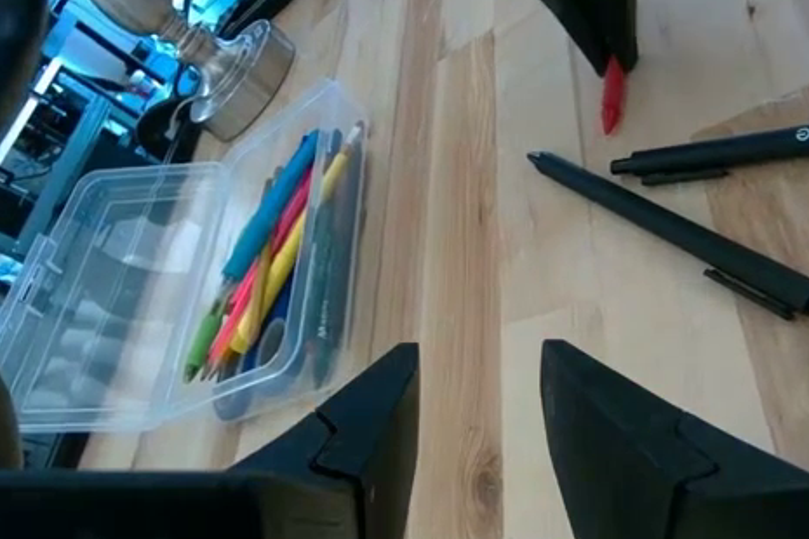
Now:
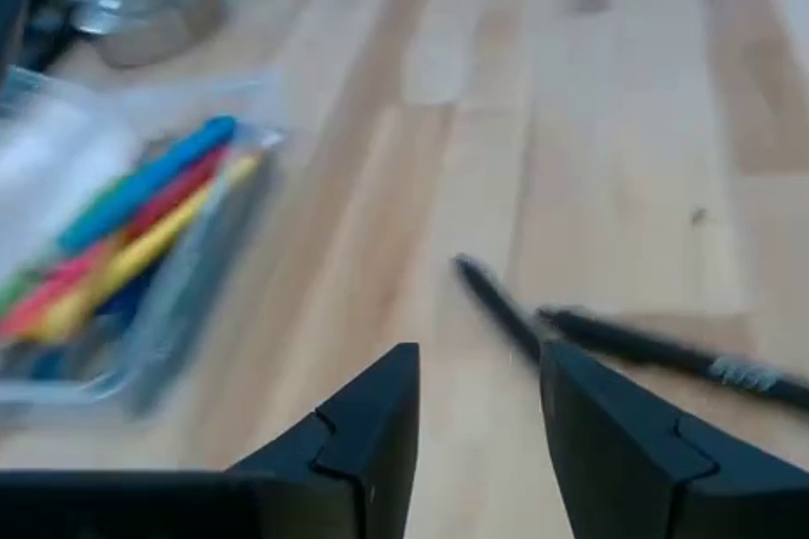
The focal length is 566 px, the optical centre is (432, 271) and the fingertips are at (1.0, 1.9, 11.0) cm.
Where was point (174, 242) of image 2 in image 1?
[305, 245]
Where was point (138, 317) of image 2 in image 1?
[290, 308]
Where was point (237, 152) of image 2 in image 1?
[328, 154]
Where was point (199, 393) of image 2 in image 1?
[358, 352]
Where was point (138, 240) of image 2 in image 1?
[278, 254]
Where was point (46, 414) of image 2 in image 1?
[260, 404]
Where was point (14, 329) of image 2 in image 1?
[221, 349]
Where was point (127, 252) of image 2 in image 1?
[273, 265]
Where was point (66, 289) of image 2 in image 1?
[243, 310]
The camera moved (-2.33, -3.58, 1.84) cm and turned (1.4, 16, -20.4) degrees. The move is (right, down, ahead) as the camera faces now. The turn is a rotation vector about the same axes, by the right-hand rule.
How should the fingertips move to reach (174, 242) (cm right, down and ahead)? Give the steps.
In image 1: (305, 245)
Lens distortion: small
Corrected for the turn = (305, 245) rotated by (-1.4, -16, 20.4) degrees = (144, 180)
Disparity in y = 180 - 242 = -62 px
Pixels from centre = 180 - 271 = -91 px
Depth = (focal length * move down - pixels from centre * move ahead) / disparity = (566 * (-3.58) - (-91) * 1.84) / (-62) = (-2026.28 - (-167.44)) / (-62) = -1858.84 / (-62) = 30.0 cm
Right of the camera = (x - centre x) * depth / focal length = (174 - 432) * 30.0 / 566 = -13.7 cm
Down from the camera = (y - centre y) * depth / focal length = (242 - 271) * 30.0 / 566 = -1.5 cm
Offset = (right, down, depth) - fingertips = (-13.7, -1.5, 30.0) - (1.0, 1.9, 11.0) = (-14.7, -3.4, 19.0) cm
Between the fingers? no
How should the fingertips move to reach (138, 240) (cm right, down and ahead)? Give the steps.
In image 1: (278, 254)
Lens distortion: small
Corrected for the turn = (278, 254) rotated by (-1.4, -16, 20.4) degrees = (109, 177)
Disparity in y = 177 - 240 = -63 px
Pixels from centre = 177 - 271 = -94 px
Depth = (focal length * move down - pixels from centre * move ahead) / disparity = (566 * (-3.58) - (-94) * 1.84) / (-63) = (-2026.28 - (-172.96)) / (-63) = -1853.32 / (-63) = 29.4 cm
Right of the camera ~ -15.4 cm
Down from the camera ~ -1.6 cm
Offset = (right, down, depth) - fingertips = (-15.4, -1.6, 29.4) - (1.0, 1.9, 11.0) = (-16.4, -3.5, 18.4) cm
Between the fingers? no
